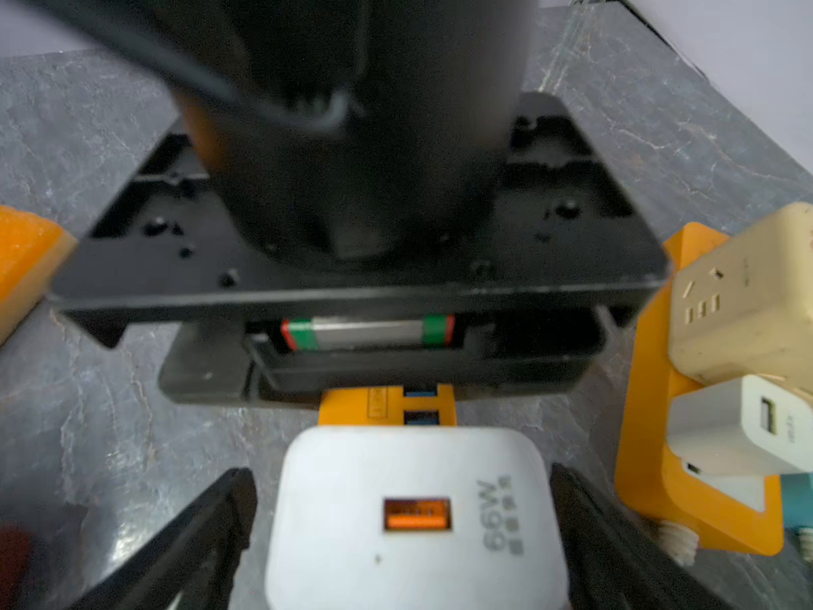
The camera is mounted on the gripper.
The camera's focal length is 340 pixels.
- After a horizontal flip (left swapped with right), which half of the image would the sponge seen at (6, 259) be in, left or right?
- Right
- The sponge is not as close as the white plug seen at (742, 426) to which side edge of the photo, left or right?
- Right
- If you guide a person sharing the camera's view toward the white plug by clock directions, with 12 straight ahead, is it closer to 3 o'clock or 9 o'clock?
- 3 o'clock
